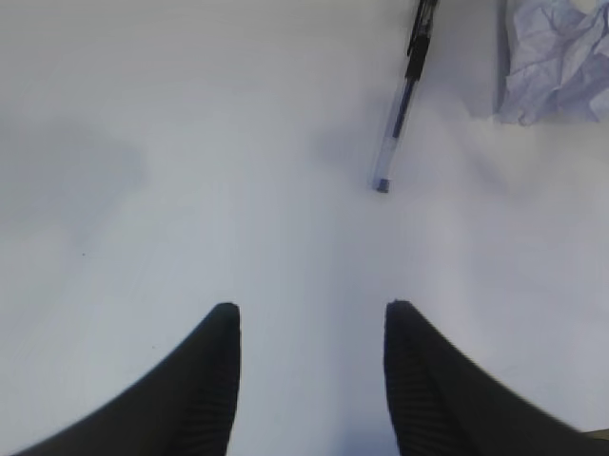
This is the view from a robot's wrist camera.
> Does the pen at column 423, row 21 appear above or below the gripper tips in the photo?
In the photo, the pen at column 423, row 21 is above the gripper tips.
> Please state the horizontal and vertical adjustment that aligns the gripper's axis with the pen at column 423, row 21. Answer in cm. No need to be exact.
Shift 8 cm to the right and 8 cm up.
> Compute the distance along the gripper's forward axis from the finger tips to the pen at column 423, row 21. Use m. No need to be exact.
Still 0.26 m.
